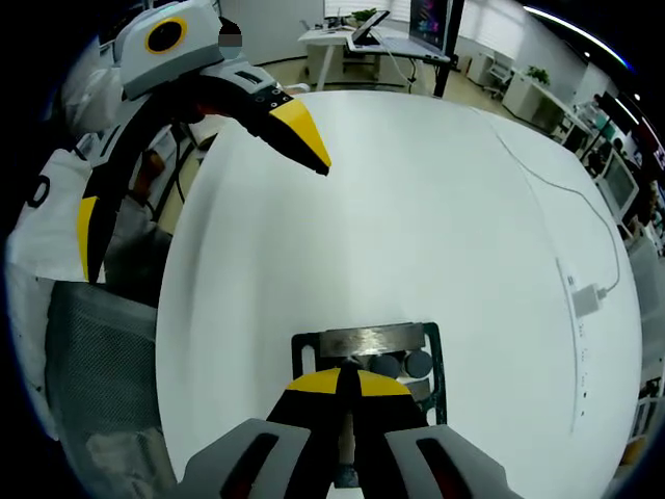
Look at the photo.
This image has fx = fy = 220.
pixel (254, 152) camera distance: 0.297 m
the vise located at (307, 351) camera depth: 0.186 m
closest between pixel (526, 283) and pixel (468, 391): pixel (468, 391)
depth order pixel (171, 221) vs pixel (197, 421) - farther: pixel (171, 221)
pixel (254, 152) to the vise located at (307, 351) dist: 0.300 m
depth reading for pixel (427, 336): 0.190 m
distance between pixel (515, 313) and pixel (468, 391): 0.109 m
